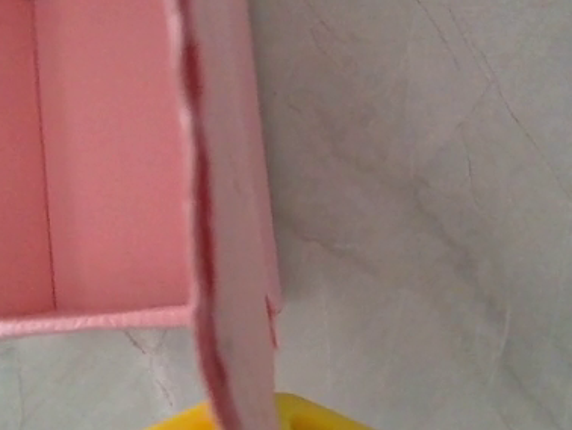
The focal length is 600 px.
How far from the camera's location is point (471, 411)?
203 mm

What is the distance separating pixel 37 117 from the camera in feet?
0.792

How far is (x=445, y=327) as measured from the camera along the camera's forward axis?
205 millimetres

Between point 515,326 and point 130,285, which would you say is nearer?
point 515,326

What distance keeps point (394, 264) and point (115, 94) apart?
0.416 ft

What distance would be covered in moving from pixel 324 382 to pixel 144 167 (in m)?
0.106

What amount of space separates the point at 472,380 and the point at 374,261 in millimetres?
51

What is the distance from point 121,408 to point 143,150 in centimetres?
10.4

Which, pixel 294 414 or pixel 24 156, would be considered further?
pixel 24 156

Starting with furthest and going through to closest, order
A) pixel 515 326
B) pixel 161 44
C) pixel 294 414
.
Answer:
1. pixel 161 44
2. pixel 515 326
3. pixel 294 414

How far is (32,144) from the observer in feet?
0.779

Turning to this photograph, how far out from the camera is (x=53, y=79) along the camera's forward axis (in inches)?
9.53

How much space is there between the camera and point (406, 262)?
0.209 m

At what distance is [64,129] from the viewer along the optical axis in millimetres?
240

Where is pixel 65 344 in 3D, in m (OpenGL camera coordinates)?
(-0.093, -0.054, -0.245)

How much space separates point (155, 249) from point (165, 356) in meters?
0.043

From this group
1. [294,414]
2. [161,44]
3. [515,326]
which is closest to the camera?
[294,414]

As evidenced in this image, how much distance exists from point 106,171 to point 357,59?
0.107 m

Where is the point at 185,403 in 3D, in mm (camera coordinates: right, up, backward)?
(-39, -73, -230)

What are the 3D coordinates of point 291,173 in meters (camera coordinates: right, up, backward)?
(0.002, 0.015, -0.220)

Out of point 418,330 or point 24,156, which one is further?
point 24,156

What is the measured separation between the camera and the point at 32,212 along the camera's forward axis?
0.233 meters

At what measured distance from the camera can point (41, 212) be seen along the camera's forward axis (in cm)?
23.8
